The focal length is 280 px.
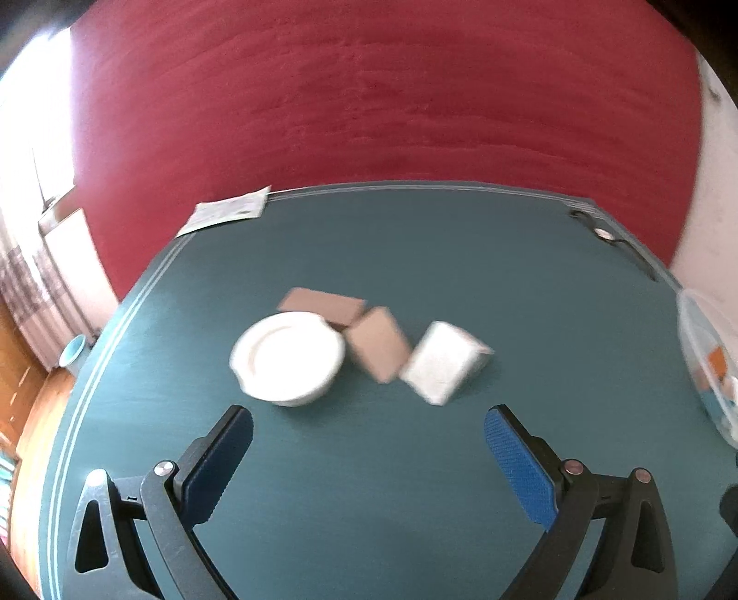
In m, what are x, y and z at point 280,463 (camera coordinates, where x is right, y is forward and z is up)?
(-0.049, 0.135, -0.074)

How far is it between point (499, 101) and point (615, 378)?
456 millimetres

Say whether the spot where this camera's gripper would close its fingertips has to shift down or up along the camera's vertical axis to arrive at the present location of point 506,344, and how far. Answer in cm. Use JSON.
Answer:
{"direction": "up", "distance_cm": 2.2}

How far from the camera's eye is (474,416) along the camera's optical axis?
0.495ft

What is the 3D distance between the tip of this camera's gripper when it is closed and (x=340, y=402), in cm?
3.8

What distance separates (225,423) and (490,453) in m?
0.129

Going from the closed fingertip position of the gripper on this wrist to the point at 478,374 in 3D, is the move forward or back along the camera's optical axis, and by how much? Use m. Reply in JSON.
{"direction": "forward", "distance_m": 0.040}

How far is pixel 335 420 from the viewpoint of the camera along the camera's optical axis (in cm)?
15.4

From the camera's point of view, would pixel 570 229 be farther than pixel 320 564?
Yes

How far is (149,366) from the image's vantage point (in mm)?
183

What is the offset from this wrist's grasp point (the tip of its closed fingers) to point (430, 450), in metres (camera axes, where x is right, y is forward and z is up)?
(0.031, 0.008, -0.031)

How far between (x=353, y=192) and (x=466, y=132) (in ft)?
0.743

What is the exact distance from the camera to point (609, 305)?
0.208 m

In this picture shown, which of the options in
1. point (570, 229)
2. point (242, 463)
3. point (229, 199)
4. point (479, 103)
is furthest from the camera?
point (229, 199)

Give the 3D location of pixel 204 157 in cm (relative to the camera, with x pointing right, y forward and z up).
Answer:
(-30.4, 38.5, 30.4)

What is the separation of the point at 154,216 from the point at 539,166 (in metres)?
0.780

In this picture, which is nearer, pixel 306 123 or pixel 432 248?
pixel 432 248

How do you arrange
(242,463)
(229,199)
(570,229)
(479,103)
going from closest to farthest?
(242,463)
(570,229)
(479,103)
(229,199)

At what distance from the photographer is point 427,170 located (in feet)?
1.412

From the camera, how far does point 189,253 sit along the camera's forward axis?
0.309m

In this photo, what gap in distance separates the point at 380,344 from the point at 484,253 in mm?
169

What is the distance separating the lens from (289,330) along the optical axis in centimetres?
17.6

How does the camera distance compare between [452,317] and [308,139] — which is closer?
[452,317]

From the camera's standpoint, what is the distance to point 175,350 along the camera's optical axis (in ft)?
0.640

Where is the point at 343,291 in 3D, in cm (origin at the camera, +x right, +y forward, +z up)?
(-2.4, 23.3, 2.8)

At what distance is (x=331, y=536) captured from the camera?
0.354 feet
